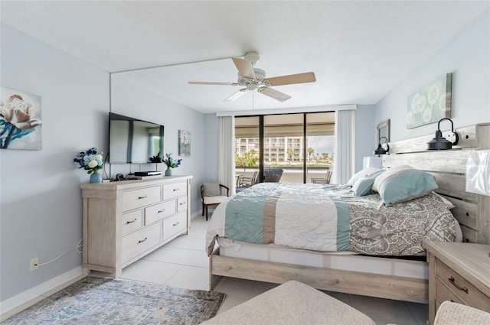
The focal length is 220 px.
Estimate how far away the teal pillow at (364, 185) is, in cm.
245.9
